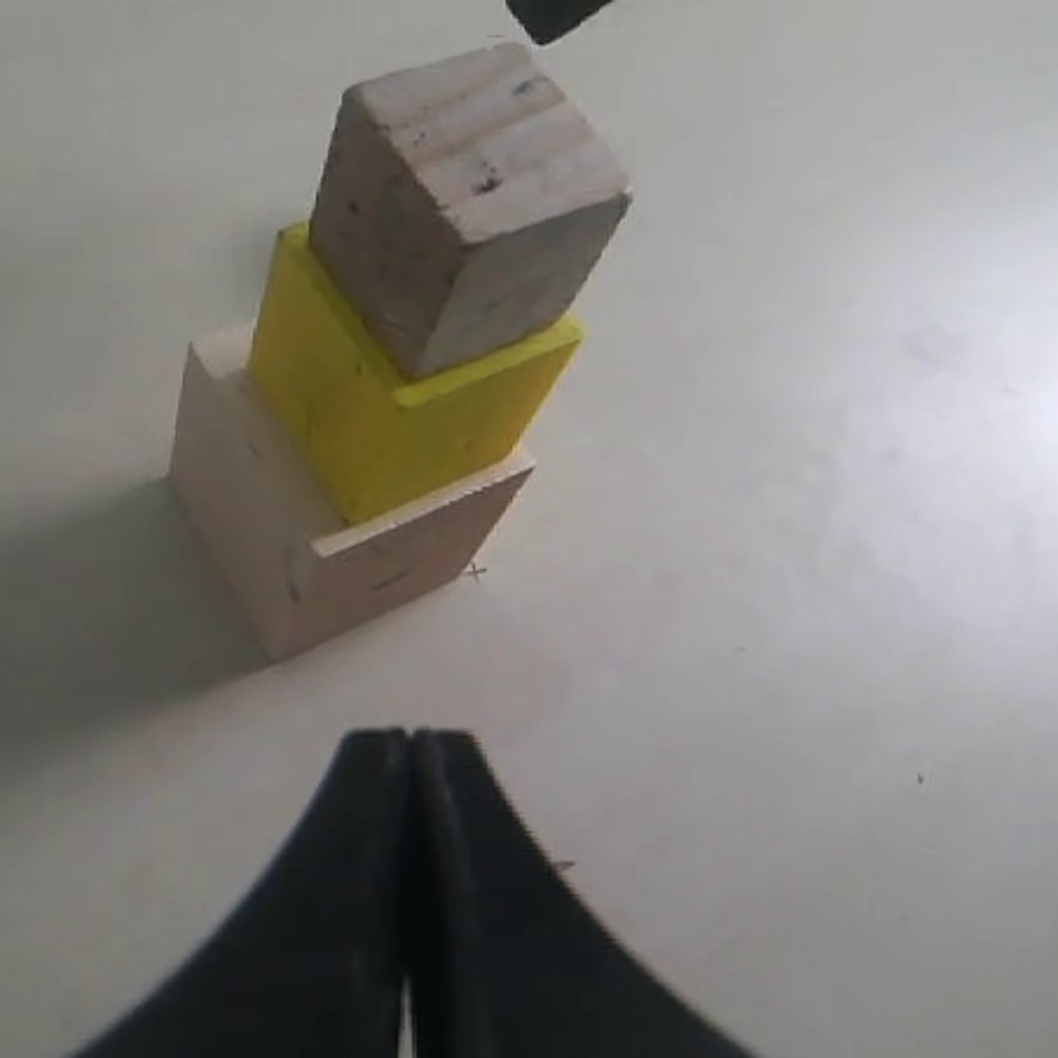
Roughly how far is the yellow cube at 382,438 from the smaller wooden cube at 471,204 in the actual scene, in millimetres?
About 66 mm
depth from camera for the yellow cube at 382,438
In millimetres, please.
About 285 mm
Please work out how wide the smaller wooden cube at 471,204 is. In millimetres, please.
About 68 mm
